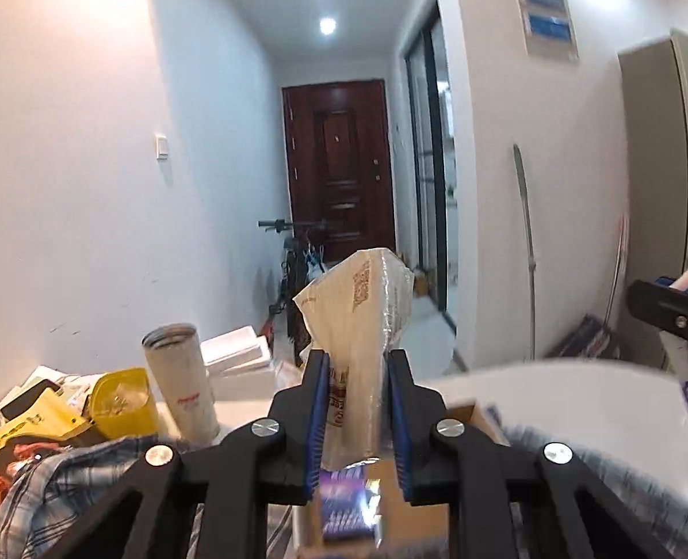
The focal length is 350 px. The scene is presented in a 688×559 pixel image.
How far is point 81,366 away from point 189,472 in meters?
0.91

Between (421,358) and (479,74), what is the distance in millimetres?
1590

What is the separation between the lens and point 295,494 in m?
0.06

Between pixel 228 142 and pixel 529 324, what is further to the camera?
pixel 228 142

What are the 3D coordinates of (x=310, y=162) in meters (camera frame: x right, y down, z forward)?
(-0.393, -1.369, 3.972)

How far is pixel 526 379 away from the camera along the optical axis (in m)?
0.54

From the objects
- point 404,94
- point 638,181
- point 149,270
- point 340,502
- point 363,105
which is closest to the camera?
point 340,502

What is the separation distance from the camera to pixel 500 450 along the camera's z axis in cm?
6.7

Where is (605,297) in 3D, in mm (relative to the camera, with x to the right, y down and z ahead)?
(1427, 110, 1550)

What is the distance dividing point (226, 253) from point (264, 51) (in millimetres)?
2199

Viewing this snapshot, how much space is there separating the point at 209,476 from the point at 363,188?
415.8 cm

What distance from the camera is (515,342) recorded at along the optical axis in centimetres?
162.4

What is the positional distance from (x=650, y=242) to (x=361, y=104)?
3.40m

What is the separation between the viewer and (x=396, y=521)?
1.019 ft

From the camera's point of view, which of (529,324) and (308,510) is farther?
(529,324)

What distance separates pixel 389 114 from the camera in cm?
370.6

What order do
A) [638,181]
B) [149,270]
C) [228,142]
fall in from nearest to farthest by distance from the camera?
[149,270], [638,181], [228,142]

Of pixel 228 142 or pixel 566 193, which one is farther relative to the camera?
pixel 228 142

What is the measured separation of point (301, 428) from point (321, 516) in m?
0.29

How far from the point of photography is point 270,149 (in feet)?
10.29

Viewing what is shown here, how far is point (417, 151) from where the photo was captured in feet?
9.54

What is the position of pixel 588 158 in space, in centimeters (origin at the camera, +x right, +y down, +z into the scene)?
(119.5, -58.8, 135.2)

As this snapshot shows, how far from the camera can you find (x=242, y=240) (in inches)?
87.17
